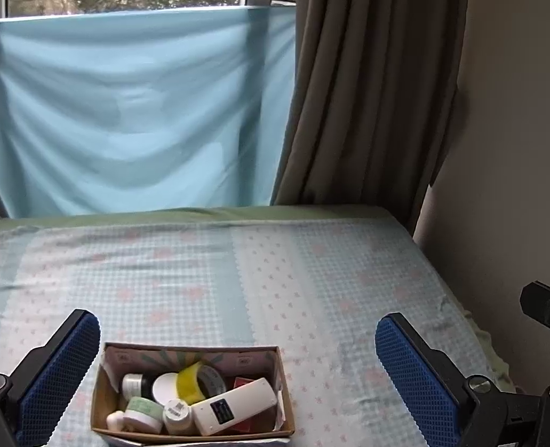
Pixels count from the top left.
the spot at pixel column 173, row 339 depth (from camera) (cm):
64.1
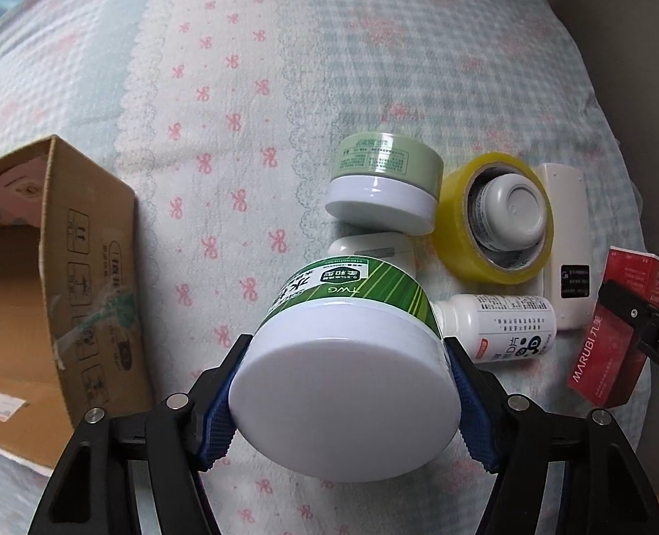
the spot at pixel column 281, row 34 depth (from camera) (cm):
21.5
